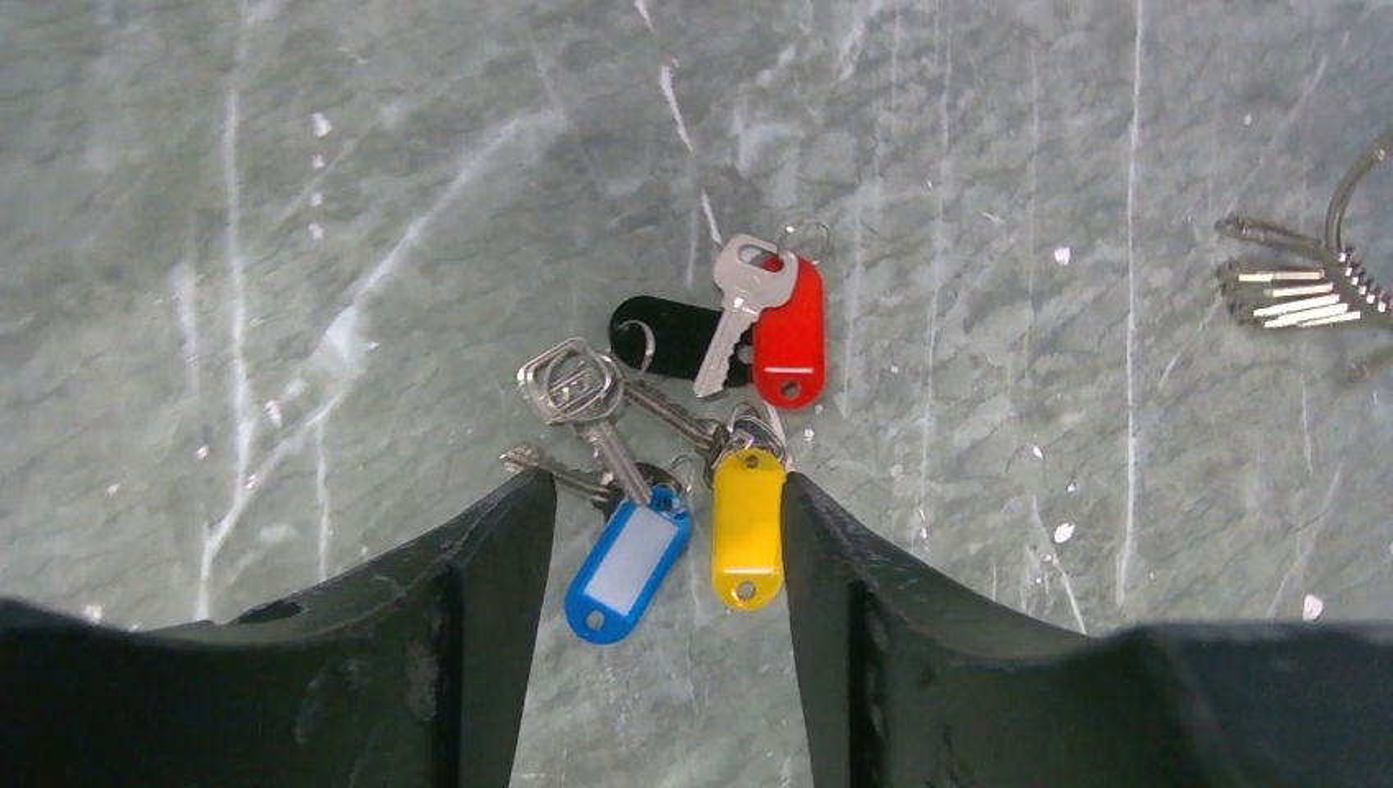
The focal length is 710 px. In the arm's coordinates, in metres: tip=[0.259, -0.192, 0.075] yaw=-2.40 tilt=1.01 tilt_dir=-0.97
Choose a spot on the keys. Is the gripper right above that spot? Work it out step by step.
Keys: pixel (708, 437)
Spot straight below the gripper: (631, 478)
Offset right in the picture ≈ 0.024 m
Offset up in the picture ≈ 0.013 m
Picture right, in the arm's axes = (cos(yaw), sin(yaw)) = (cos(-2.40), sin(-2.40)) = (-0.737, -0.675)
Picture up, in the arm's axes = (-sin(yaw), cos(yaw)) = (0.675, -0.737)
Move = offset right · picture right + offset up · picture up = 0.024 · (-0.737, -0.675) + 0.013 · (0.675, -0.737) = (-0.009, -0.026) m
Goal = tip + move = (0.259, -0.192) + (-0.009, -0.026) = (0.250, -0.218) m
Distance to move = √((-0.009)² + (-0.026)²) = 0.028 m
Lined up (within 0.02 m)? 0.028 ≥ 0.02, so no
